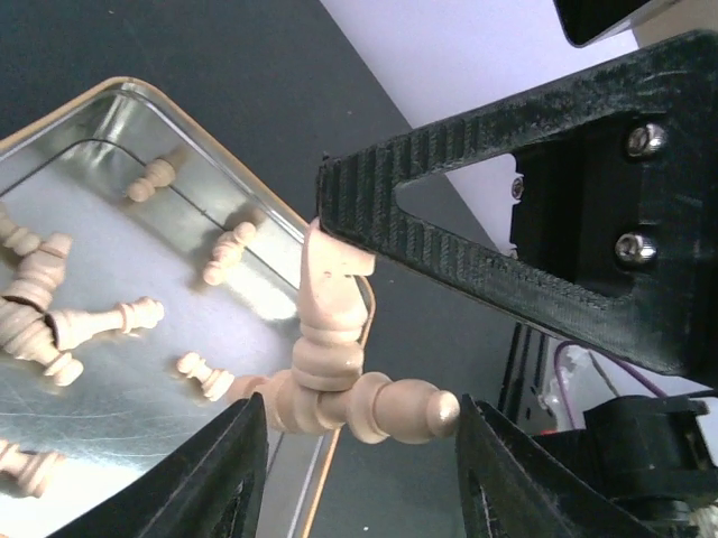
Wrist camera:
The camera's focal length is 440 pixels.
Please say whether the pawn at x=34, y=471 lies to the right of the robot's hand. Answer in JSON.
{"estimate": false}
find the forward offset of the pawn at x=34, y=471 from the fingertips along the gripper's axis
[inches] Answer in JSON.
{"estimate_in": 1.5}
